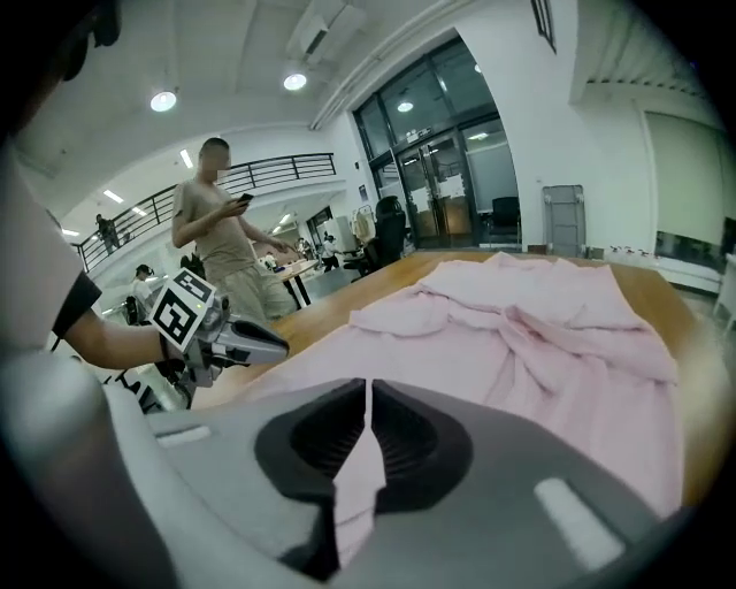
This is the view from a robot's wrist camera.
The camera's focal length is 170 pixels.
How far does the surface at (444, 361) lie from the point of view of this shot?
22.5 centimeters.
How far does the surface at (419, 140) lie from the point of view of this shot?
302.2 centimeters.
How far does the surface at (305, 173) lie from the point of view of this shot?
442.3 centimeters.
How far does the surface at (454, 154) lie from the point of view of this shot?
277.9 centimeters.
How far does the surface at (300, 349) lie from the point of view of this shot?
36.1 centimeters.
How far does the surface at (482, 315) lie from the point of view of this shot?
27.3 centimeters.
